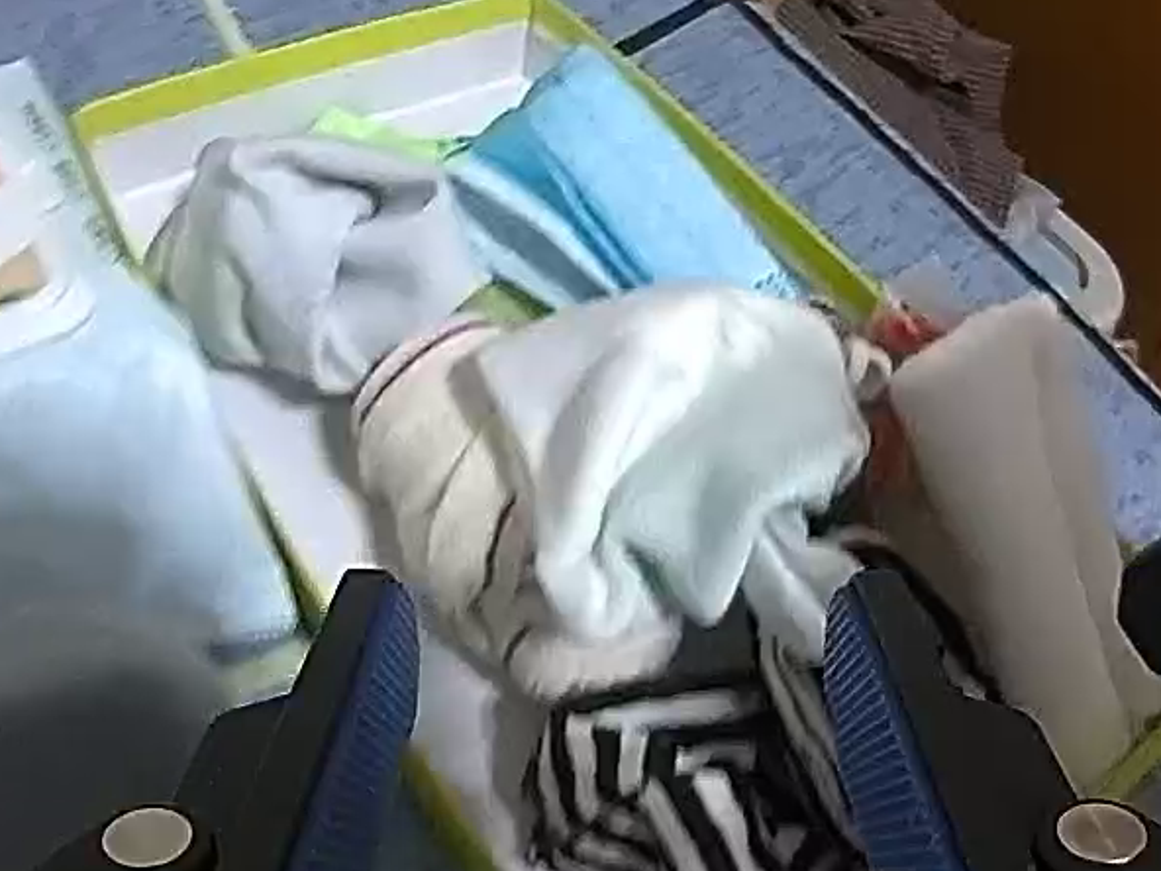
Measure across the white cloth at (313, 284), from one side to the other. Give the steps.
Actual size ≈ 5.4 cm
Edge pixels: (287, 380), (352, 141)
Size in pixels = √((352 - 287)² + (380 - 141)²) = 248 px
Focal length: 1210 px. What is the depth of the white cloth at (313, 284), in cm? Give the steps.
Depth = focal length × actual size / size in pixels = 1210 × 5.4 / 248 = 26.3 cm
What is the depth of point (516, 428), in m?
0.21
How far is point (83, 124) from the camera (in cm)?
30.3
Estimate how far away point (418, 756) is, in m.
0.21
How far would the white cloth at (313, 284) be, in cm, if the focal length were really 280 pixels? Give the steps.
Depth = focal length × actual size / size in pixels = 280 × 5.4 / 248 = 6.1 cm
